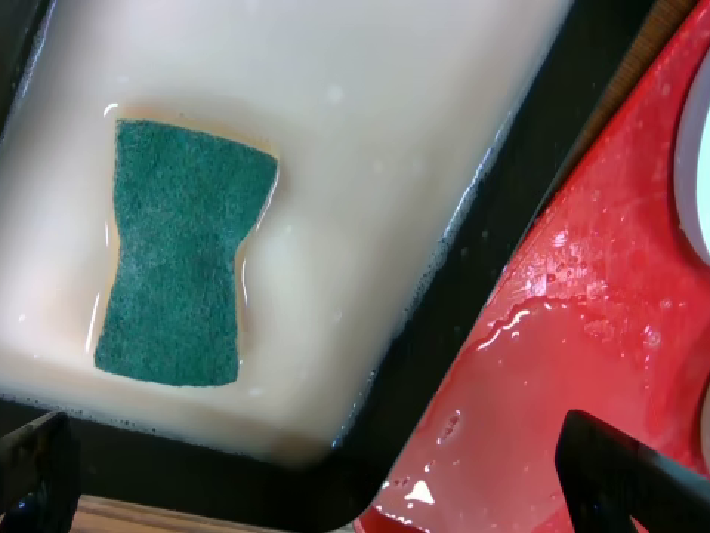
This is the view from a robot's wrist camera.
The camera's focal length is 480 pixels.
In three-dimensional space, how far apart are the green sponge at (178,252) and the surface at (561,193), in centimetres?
Straight line: 17.6 centimetres.
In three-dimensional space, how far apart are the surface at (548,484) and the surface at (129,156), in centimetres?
Straight line: 29.0 centimetres.
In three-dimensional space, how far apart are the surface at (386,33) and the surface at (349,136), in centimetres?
Straight line: 4.1 centimetres.
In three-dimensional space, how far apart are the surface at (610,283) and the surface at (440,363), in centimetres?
Straight line: 12.1 centimetres.
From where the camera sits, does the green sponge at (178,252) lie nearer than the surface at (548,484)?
Yes.
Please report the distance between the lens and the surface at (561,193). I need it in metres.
Roughly 0.235 metres.
